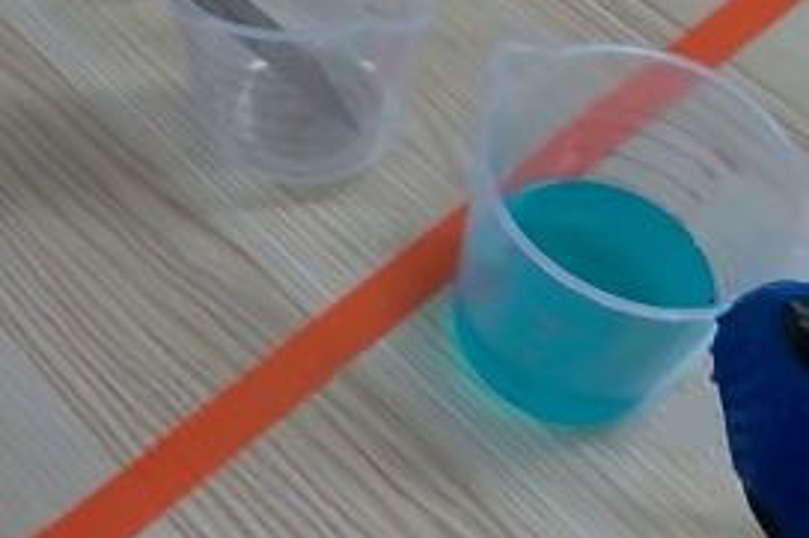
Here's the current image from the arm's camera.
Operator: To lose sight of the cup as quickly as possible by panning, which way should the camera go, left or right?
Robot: left
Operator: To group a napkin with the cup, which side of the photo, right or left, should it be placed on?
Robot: right
